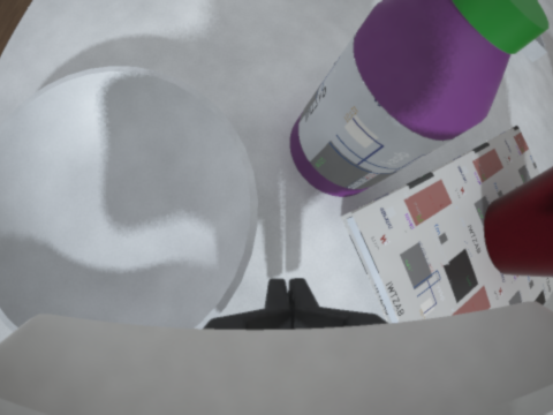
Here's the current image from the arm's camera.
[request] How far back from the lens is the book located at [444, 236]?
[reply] It's roughly 16.3 cm from the lens.
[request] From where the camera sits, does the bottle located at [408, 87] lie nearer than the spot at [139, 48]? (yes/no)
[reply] yes
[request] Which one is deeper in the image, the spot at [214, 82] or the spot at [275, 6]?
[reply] I think the spot at [275, 6].
